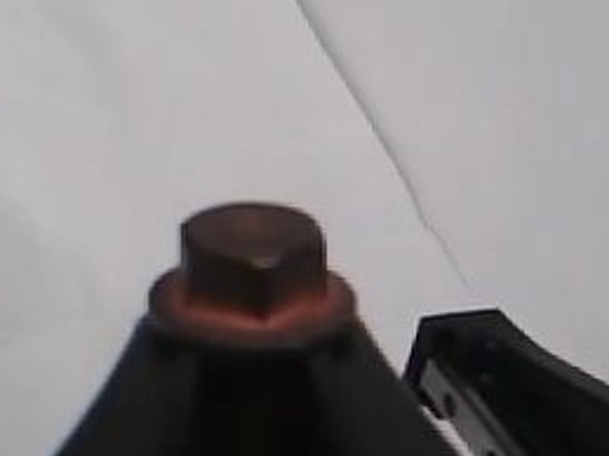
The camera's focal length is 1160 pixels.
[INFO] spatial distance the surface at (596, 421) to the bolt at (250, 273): 0.130m
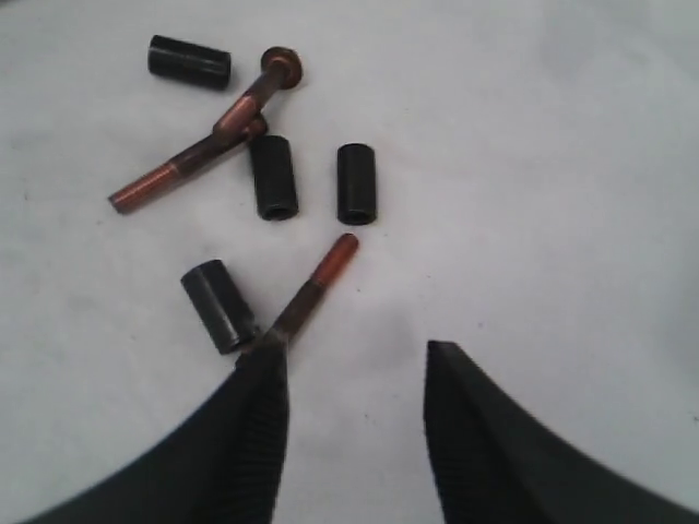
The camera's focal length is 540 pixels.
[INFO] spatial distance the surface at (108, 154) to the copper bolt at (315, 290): 0.110m
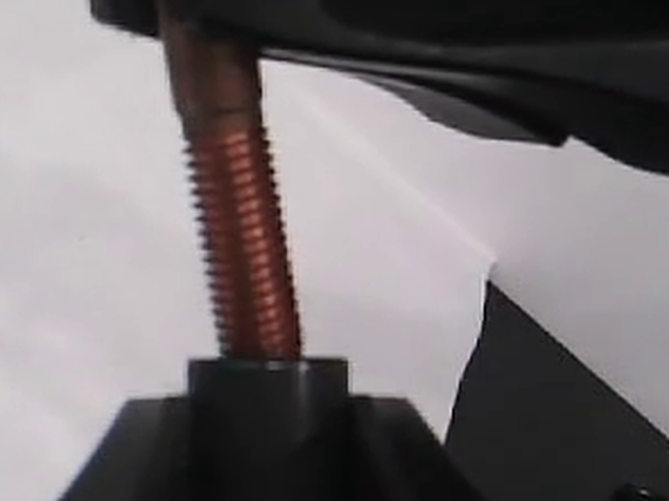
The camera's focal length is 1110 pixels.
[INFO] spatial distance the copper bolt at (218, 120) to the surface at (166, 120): 0.550m
